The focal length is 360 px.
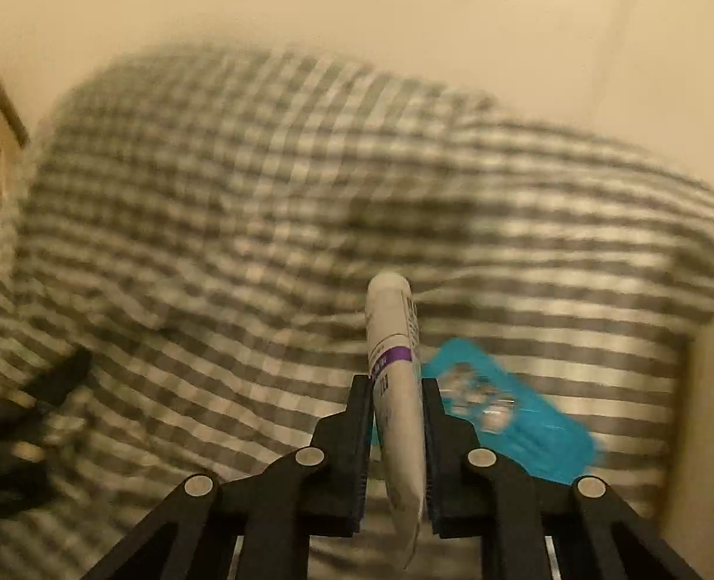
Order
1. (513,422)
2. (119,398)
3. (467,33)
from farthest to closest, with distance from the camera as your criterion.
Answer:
(467,33) → (119,398) → (513,422)

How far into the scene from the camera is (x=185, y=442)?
0.154 m

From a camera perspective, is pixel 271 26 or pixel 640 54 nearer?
pixel 640 54

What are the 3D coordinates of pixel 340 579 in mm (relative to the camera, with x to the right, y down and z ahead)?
(-10, 115, 111)

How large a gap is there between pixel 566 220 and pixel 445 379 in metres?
0.113

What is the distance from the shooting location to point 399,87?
0.232m

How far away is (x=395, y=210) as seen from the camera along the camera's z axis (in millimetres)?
207

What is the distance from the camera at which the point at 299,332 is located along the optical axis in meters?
0.191

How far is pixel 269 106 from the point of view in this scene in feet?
0.748

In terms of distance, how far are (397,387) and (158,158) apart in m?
0.230

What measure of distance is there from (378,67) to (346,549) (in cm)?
30.7

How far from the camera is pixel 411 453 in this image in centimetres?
8.7

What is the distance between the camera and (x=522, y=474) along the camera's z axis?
2.62 inches

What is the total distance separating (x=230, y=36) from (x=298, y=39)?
69 millimetres

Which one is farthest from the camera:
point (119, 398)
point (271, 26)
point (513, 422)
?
point (271, 26)

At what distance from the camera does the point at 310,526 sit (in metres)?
0.066

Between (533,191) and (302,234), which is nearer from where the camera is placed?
(533,191)

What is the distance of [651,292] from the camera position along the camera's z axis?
15.2 centimetres

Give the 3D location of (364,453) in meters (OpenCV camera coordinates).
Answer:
(0.001, 0.040, 0.083)

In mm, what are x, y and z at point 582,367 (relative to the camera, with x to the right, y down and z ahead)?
(110, 39, 151)

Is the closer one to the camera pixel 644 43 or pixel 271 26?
pixel 644 43

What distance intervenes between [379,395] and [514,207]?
14.3 cm

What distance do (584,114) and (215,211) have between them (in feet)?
0.912
